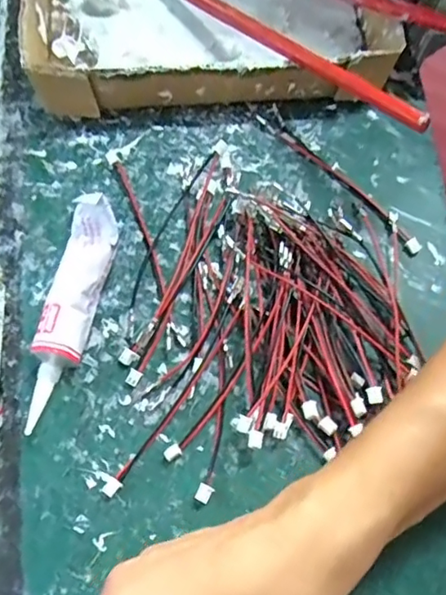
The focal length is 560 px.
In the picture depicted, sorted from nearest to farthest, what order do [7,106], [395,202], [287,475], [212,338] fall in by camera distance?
[287,475] → [212,338] → [395,202] → [7,106]

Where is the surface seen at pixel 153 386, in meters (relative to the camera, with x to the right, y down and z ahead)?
(-0.038, 0.049, 0.307)

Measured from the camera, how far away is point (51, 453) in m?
0.295

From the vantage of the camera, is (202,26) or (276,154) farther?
(202,26)

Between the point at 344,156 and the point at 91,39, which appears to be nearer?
the point at 344,156

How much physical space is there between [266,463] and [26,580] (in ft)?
0.425

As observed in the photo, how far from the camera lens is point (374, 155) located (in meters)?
0.370

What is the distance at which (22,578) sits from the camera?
0.272 m

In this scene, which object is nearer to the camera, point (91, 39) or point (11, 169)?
point (11, 169)

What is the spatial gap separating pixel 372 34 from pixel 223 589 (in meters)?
0.380

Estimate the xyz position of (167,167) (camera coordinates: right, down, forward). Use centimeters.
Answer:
(-3.4, -8.2, 36.7)

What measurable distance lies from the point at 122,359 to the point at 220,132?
0.167 m

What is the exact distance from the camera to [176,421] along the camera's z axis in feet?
0.984

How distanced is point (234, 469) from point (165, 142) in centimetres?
21.3

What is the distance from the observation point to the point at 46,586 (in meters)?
0.270

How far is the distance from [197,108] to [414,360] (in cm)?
22.0

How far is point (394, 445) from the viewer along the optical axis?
20.6 cm

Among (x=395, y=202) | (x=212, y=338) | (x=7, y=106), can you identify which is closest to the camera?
(x=212, y=338)

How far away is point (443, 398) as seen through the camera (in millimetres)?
216

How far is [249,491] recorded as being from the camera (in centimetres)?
28.5

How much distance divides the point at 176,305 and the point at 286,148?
0.130 metres

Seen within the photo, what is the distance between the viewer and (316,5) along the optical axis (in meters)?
0.410

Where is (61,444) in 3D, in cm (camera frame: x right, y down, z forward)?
(-8.4, 7.7, 29.7)
